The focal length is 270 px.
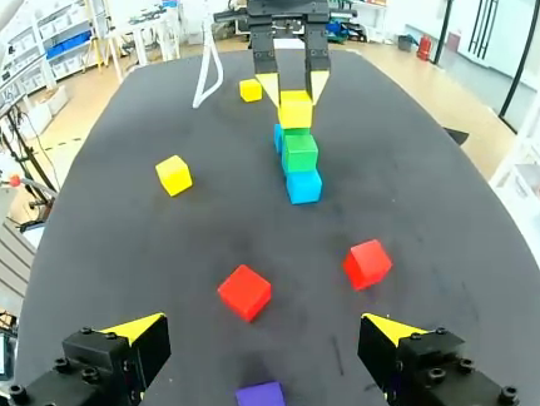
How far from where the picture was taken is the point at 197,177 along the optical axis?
32.0cm

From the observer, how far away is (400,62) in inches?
119.77

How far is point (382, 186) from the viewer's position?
12.36 inches

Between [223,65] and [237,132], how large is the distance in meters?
0.313

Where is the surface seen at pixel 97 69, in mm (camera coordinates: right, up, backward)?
(-2711, 2180, -3139)

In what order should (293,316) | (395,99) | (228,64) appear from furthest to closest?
(228,64), (395,99), (293,316)

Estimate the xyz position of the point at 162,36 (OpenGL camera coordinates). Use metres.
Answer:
(-0.958, 1.513, -1.895)

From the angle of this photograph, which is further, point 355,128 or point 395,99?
point 395,99

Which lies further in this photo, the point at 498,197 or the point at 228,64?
the point at 228,64

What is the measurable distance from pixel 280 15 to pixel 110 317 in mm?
325

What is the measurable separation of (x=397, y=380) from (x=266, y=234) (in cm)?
20.8

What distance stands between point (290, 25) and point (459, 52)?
415.0 cm

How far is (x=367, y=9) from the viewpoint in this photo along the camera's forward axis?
339.7 cm

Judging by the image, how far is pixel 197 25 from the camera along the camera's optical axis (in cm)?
319.9

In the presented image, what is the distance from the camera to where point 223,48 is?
312.6 centimetres

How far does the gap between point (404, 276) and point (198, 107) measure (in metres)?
0.414

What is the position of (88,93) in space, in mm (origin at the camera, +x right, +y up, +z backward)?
(-2215, 1402, -2489)

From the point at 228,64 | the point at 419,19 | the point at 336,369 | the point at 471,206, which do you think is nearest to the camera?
the point at 336,369

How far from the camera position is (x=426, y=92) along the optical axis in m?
2.393

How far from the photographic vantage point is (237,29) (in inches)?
126.70

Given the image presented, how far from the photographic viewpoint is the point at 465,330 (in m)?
0.188

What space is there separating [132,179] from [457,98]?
3482 millimetres

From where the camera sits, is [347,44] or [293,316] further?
[347,44]
